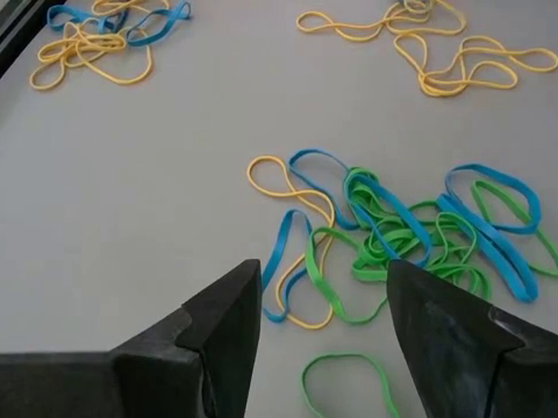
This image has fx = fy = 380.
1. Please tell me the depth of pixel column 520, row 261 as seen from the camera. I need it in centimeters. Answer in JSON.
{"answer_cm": 22.4}
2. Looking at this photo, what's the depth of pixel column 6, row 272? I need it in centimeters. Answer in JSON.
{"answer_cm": 25.3}
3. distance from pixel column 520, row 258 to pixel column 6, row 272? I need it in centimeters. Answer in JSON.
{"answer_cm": 33.1}
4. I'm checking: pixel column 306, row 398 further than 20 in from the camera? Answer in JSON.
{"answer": false}
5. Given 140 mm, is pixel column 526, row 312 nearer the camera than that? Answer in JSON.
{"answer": false}
